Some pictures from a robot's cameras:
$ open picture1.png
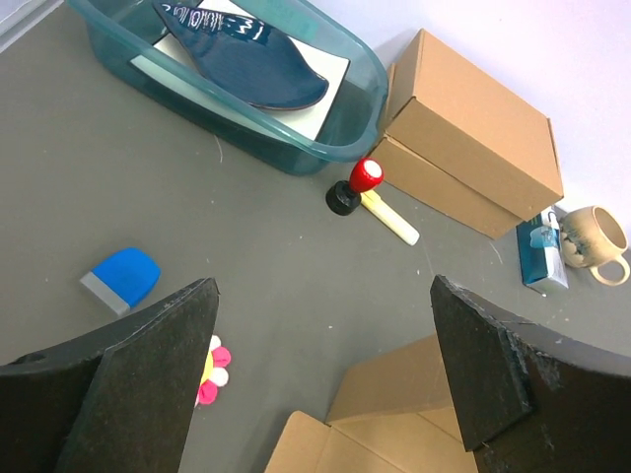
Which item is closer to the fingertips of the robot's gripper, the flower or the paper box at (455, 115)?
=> The flower.
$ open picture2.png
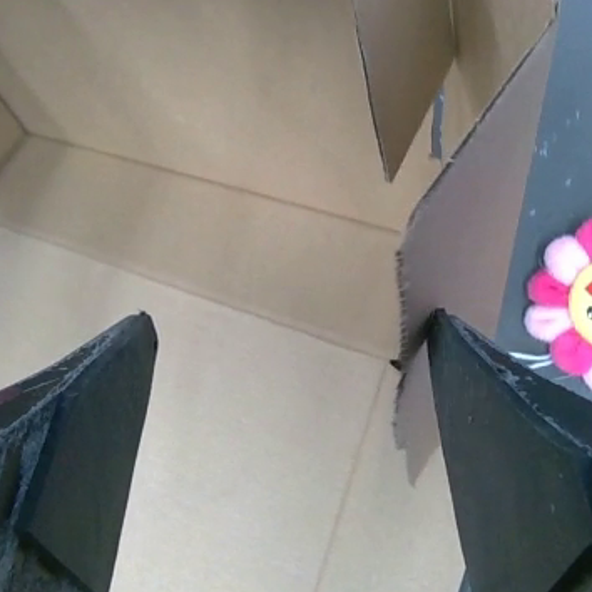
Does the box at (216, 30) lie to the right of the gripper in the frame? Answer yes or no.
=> No.
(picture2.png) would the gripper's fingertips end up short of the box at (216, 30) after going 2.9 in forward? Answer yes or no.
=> Yes.
